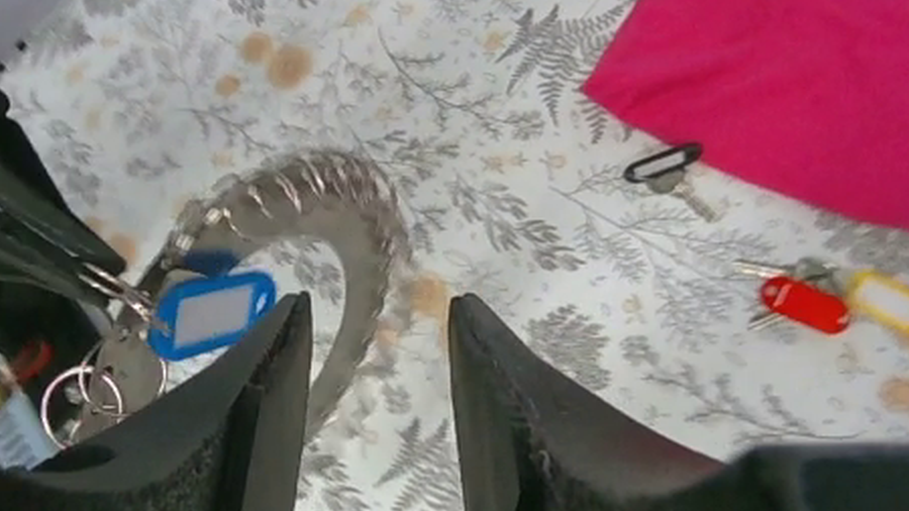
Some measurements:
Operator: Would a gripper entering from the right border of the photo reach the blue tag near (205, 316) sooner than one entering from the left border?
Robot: no
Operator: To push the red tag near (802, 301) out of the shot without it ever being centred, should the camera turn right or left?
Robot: left
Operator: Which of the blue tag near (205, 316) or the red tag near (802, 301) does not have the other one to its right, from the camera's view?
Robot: the red tag
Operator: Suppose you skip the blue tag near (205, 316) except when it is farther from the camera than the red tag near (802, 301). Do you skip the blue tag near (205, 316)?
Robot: yes
